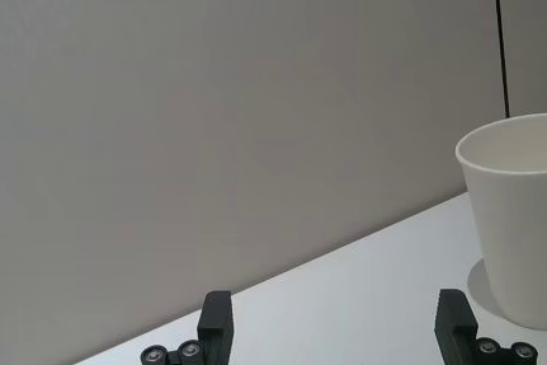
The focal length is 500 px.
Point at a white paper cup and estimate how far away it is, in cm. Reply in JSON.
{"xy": [545, 252], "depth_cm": 27.2}
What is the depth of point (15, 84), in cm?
31.8
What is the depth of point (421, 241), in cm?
43.0
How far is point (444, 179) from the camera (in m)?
0.484
